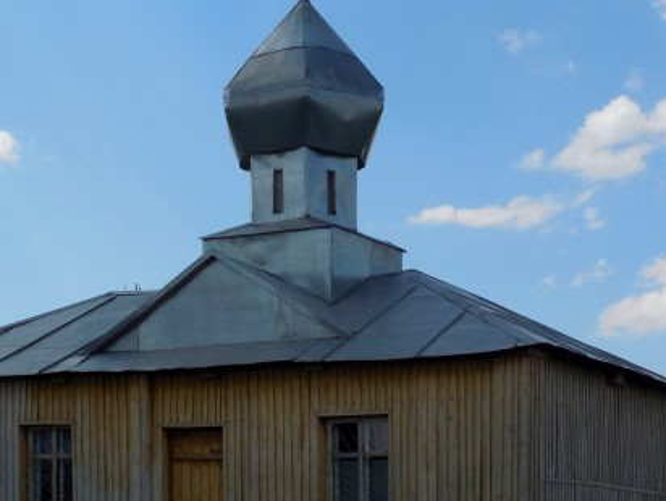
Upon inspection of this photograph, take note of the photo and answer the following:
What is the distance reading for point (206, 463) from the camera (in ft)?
62.8

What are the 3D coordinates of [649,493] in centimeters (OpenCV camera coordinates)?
(401, 310, 2059)

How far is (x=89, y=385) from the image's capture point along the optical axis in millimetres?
19859

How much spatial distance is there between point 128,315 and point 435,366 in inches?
192

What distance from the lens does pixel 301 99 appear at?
21.1 metres

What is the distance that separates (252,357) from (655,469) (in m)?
5.87

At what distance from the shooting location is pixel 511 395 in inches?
666

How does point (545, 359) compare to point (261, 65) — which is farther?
point (261, 65)

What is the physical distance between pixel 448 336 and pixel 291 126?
16.3 ft

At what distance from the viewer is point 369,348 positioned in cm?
1788

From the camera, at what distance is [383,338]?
18.1m

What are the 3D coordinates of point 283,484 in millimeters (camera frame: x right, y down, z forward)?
(-572, 2691, 18308)

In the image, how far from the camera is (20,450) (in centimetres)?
2022

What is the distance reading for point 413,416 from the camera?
1759cm

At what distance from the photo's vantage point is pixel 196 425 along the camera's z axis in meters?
19.1

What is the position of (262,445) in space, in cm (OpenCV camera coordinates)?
(-82, 228, 1854)

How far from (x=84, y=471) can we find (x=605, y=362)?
21.4 feet

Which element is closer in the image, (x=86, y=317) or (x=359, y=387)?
(x=359, y=387)

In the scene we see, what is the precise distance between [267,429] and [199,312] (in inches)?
75.5

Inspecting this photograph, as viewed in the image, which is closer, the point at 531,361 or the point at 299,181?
the point at 531,361

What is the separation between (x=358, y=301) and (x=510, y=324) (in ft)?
9.14
